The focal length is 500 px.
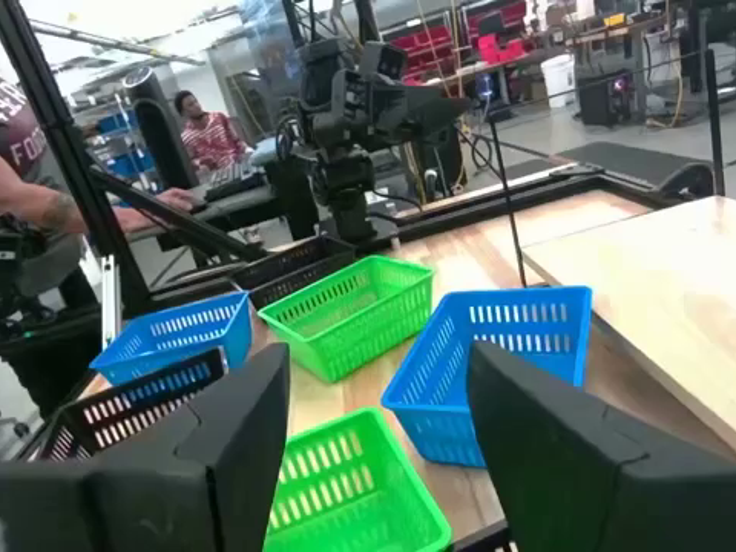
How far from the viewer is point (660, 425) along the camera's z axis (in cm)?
32.4

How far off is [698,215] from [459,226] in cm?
35.7

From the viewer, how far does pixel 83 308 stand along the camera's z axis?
0.837 meters

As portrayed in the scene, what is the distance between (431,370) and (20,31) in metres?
0.702

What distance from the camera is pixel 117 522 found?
37 mm

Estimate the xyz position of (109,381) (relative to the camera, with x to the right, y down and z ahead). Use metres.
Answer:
(-0.289, 0.117, 0.532)

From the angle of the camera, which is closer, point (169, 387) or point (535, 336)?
point (535, 336)

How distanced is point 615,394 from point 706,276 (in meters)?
0.113

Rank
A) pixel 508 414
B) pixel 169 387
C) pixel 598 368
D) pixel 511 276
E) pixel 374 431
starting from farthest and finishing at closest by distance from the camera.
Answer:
pixel 511 276 > pixel 169 387 > pixel 598 368 > pixel 374 431 > pixel 508 414

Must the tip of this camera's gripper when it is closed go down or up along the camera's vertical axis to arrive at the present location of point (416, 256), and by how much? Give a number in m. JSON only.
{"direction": "up", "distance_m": 0.047}

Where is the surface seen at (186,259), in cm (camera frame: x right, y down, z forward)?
(-44.8, -3.9, 119.2)

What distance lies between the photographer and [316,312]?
22.71 inches

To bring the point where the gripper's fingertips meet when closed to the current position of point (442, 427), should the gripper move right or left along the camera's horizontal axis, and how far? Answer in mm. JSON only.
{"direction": "right", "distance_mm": 43}

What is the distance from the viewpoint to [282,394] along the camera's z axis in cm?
9.2

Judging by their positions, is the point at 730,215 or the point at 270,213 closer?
the point at 730,215

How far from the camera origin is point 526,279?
558mm

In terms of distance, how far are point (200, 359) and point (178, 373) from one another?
2.5 cm

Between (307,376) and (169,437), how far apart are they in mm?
432

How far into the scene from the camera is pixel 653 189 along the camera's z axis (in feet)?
2.177

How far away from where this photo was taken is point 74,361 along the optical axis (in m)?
0.842

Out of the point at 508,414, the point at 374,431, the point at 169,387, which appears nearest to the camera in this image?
the point at 508,414

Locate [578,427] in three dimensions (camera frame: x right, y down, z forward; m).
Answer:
(0.028, 0.020, 0.069)

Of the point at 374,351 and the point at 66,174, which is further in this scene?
the point at 66,174

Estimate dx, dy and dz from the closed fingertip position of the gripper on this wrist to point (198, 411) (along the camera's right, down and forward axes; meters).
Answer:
(-0.027, 0.000, -0.039)

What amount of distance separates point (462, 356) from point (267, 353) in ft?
1.177

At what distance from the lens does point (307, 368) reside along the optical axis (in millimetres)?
500

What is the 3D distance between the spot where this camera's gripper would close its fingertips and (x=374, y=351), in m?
0.380
